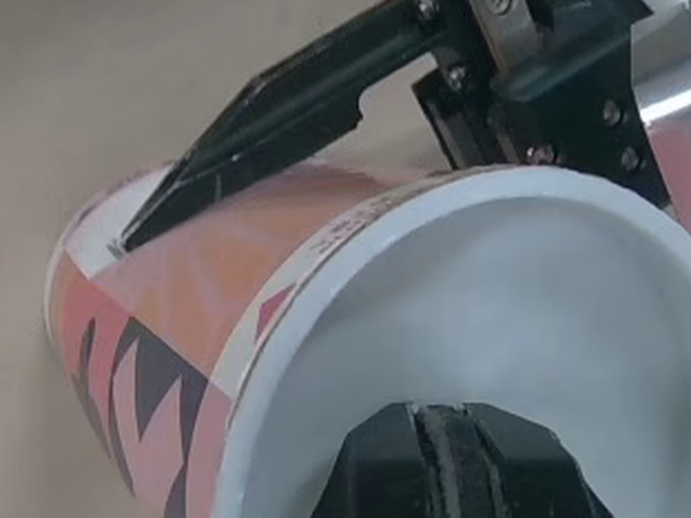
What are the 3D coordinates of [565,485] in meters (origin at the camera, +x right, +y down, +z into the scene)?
(0.019, 0.019, 0.072)

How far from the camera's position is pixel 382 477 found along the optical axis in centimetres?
7.4

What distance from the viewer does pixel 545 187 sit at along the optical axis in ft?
0.32

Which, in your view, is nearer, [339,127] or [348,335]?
[348,335]

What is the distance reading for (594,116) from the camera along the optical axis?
13.7cm

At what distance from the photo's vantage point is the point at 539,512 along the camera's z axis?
0.07 metres

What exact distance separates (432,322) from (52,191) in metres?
0.13

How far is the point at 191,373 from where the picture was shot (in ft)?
0.33

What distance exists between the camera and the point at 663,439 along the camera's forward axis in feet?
0.36

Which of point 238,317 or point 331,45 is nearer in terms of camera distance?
point 238,317

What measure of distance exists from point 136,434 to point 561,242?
0.198ft

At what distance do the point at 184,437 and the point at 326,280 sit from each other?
2.5cm

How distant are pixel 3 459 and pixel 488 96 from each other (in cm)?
14.2

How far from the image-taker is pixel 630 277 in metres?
0.10

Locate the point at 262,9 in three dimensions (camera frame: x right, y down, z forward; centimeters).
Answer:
(-2.0, -6.0, 21.9)

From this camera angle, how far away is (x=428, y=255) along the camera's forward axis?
0.338 ft

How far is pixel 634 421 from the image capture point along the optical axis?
0.361ft

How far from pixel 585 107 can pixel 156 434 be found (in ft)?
0.27

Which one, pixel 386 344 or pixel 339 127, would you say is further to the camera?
pixel 339 127

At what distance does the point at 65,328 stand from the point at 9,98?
0.06 m

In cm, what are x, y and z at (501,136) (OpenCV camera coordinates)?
(2.6, -2.0, 14.9)
